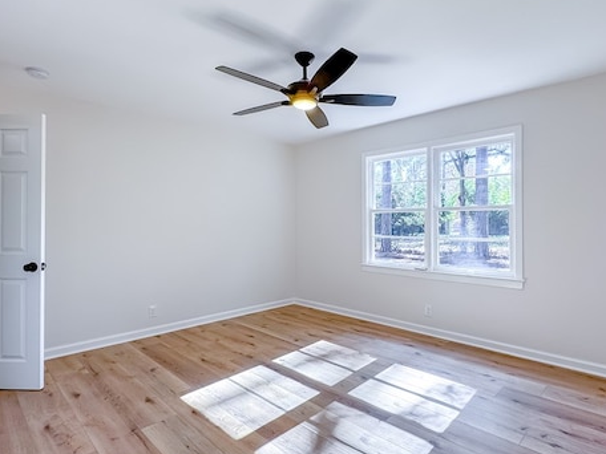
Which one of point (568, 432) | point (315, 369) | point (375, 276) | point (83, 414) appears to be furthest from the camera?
point (375, 276)

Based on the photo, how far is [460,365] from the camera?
3.26 meters

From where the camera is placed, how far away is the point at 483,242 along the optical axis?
378cm

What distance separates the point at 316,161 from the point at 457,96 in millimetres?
2331

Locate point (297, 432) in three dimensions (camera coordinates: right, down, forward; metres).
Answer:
(-0.03, 1.28, 2.36)

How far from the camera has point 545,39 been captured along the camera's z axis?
244cm

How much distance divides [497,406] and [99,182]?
163 inches

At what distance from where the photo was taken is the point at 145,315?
434cm

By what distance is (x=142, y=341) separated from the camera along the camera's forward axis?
163 inches

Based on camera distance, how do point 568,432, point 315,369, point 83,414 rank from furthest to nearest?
point 315,369, point 83,414, point 568,432

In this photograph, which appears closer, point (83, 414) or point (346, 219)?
point (83, 414)

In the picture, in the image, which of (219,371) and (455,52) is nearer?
(455,52)

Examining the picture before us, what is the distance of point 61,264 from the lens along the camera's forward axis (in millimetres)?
3808

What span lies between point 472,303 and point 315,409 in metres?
2.09

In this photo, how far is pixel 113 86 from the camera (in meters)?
3.49

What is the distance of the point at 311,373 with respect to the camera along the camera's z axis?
321cm

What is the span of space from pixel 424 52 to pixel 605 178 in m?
1.84

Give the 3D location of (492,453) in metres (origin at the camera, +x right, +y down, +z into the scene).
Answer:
(1.08, 1.28, 2.07)

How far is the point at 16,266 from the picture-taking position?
9.89 feet

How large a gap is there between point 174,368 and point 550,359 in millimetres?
3356

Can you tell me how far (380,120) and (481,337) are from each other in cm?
265

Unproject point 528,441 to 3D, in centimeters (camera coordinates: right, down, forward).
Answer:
(135, 128, 216)

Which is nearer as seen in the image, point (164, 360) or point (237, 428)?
point (237, 428)
